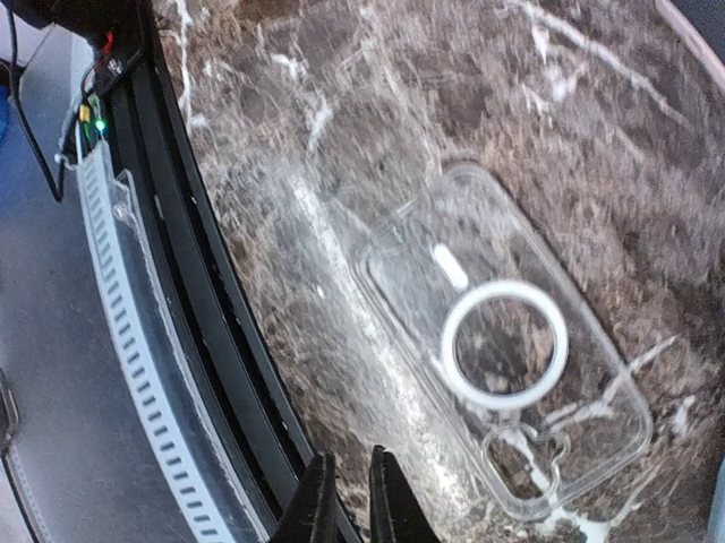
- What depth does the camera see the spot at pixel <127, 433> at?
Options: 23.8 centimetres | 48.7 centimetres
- 23.8 centimetres
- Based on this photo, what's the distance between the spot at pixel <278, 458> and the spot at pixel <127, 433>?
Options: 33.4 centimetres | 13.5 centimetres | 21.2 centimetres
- 13.5 centimetres
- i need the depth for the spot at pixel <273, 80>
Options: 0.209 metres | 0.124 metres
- 0.209 metres
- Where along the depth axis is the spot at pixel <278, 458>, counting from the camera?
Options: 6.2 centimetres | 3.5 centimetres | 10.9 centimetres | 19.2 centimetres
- 19.2 centimetres
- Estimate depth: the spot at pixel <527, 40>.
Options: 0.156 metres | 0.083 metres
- 0.156 metres
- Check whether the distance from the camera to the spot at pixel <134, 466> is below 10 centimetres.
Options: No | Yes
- No
